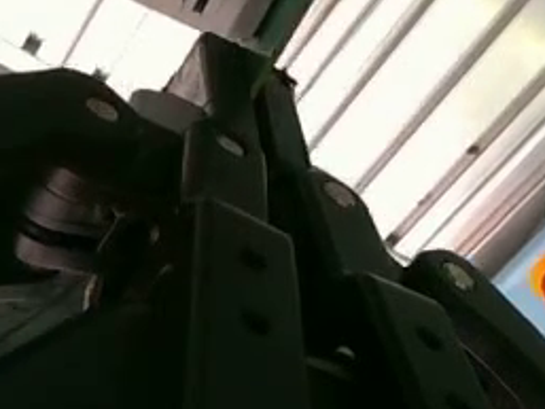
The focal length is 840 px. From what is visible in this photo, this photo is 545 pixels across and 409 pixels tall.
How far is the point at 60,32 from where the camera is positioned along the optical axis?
43.3 cm

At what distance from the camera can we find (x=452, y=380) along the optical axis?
3.62 inches

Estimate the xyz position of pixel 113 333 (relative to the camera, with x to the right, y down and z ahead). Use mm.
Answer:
(-15, 13, 81)

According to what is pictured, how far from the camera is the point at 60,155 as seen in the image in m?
0.10

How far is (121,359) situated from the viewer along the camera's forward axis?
0.260 ft

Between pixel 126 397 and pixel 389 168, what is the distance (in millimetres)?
422

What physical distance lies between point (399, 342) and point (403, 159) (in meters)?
0.40

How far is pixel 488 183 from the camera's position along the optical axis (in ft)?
1.62

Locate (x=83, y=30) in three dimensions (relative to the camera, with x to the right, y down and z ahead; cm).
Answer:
(-10.0, -9.2, 43.4)

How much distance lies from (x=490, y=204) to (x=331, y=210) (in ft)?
1.30

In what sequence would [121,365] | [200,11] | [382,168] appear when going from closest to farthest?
1. [121,365]
2. [200,11]
3. [382,168]

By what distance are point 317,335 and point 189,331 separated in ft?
0.11

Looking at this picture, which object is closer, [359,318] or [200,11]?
[359,318]

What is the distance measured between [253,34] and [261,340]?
0.09m

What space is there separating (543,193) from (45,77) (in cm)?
42.8

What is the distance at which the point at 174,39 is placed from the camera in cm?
43.7

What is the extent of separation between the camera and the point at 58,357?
76mm

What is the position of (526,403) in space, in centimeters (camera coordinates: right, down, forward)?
(3.1, 2.5, 11.1)

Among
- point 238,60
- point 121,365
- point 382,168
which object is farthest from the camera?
point 382,168

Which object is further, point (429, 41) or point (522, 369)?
point (429, 41)

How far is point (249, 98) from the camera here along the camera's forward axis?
14.0 cm

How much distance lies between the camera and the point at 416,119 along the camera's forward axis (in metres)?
0.47

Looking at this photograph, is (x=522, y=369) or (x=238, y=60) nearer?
(x=522, y=369)
